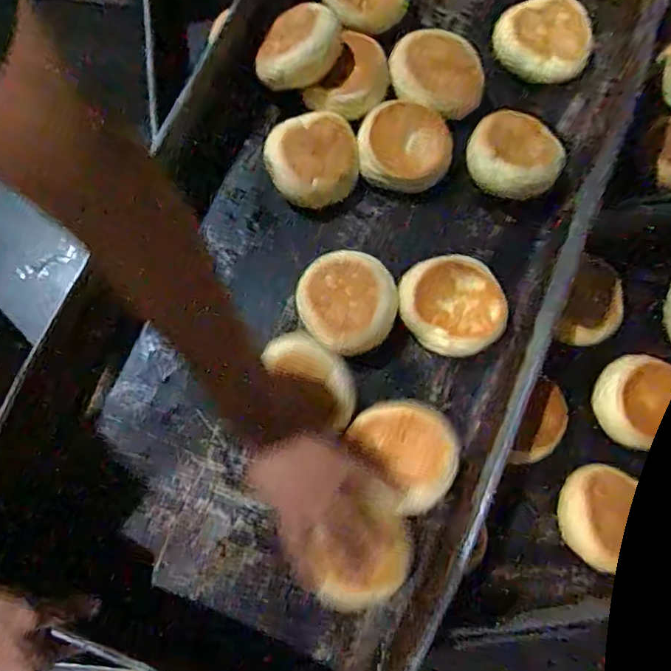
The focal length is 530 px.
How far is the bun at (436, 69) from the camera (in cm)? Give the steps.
Edges: (389, 75), (485, 75)
Actual size ≈ 9.3 cm
Size in pixels = 485 - 389 = 96 px
Distance from the camera = focal length · actual size / size in pixels = 530 · 9.3 / 96 = 51.3 cm
